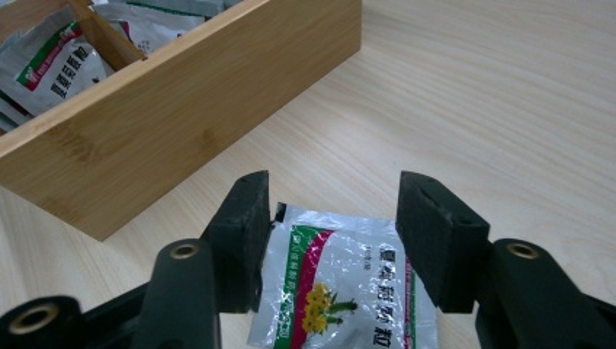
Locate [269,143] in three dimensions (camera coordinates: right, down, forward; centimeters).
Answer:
(-2.5, -2.1, 21.1)

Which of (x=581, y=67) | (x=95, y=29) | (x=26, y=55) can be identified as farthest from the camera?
(x=581, y=67)

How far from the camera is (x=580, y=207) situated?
16.3 centimetres

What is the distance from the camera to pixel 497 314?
65 mm

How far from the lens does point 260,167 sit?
0.658 ft

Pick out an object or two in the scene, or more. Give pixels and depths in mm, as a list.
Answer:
- silver sachet [342, 291]: 143 mm

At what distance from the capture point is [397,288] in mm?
140

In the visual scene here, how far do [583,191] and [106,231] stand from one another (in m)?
0.266

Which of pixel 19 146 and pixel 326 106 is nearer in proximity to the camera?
pixel 19 146

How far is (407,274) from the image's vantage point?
145 mm

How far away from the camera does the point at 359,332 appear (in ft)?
0.436

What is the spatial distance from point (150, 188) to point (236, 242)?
5.45 inches

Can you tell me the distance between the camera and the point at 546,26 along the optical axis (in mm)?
248

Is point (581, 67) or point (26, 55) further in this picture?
point (581, 67)

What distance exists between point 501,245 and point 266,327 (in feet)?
0.356

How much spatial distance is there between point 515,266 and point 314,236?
0.108 meters

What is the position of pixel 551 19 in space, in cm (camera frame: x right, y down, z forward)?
(19.6, -12.4, 25.2)

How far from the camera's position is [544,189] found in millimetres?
171
